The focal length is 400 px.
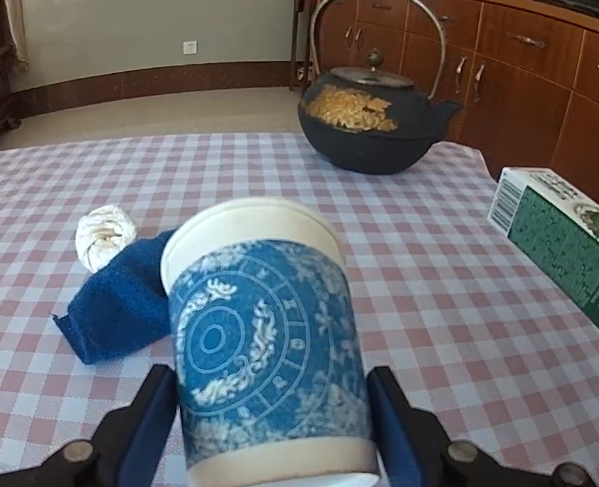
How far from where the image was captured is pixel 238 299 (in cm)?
10.3

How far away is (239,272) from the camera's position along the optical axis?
108mm

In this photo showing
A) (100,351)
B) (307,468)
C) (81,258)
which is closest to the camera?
(307,468)

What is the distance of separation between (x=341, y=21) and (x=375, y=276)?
1855mm

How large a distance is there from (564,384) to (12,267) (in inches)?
15.27

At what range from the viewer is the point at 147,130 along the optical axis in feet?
5.81

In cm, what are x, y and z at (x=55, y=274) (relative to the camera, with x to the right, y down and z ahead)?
(-17.0, 1.9, 24.2)

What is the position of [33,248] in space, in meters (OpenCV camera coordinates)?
(-0.208, 0.000, 0.264)

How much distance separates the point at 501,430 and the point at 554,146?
0.99 metres

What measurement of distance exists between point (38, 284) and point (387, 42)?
1596mm

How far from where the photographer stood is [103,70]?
210.0 centimetres

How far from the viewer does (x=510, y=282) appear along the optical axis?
27.1cm

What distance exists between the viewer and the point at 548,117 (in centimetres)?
88.7

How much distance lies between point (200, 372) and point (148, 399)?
15 mm

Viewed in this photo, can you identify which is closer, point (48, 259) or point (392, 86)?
point (48, 259)

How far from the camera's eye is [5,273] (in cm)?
23.6

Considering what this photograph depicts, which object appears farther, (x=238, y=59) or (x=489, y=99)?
(x=238, y=59)

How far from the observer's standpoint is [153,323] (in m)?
0.20

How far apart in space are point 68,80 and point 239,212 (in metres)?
2.58

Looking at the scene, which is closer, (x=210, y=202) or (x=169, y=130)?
(x=210, y=202)

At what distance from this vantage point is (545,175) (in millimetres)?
212

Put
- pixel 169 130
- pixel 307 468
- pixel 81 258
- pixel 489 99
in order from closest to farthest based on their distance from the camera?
pixel 307 468
pixel 81 258
pixel 489 99
pixel 169 130

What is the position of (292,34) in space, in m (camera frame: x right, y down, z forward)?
(-0.020, -1.361, 2.349)
